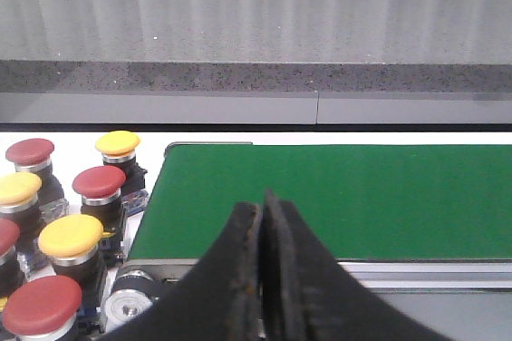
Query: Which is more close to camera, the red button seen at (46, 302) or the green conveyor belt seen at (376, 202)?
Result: Should be the red button.
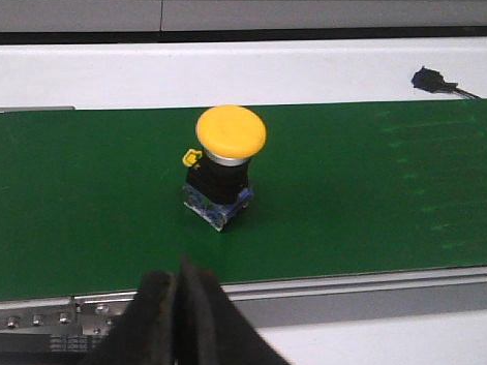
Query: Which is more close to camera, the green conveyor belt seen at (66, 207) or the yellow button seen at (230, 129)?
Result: Should be the yellow button.
